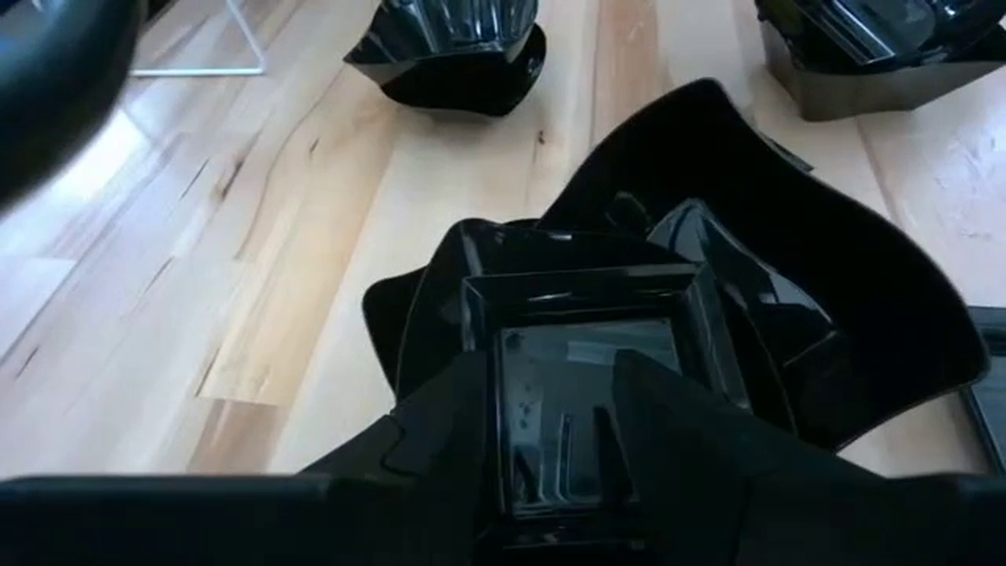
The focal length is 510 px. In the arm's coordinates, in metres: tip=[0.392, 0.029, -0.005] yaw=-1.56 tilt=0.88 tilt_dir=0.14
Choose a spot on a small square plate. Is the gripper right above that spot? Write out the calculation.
Small square plate: at (585, 337)
Spot straight below the gripper: (553, 377)
Error right in the picture ~ 0.007 m
Error up in the picture ~ 0.006 m
Picture right, in the arm's axes = (cos(yaw), sin(yaw)) = (cos(-1.56), sin(-1.56)) = (0.011, -1.000)
Picture up, in the arm's axes = (-sin(yaw), cos(yaw)) = (1.000, 0.011)
Move = error right * picture right + error up * picture up = 0.007 * (0.011, -1.000) + 0.006 * (1.000, 0.011) = (0.006, -0.007) m
Target = tip + move = (0.392, 0.029) + (0.006, -0.007) = (0.398, 0.022) m
Distance to move = sqrt(0.006**2 + (-0.007)**2) = 0.009 m
Lined up (within 0.02 m)? 0.009 < 0.02, so yes
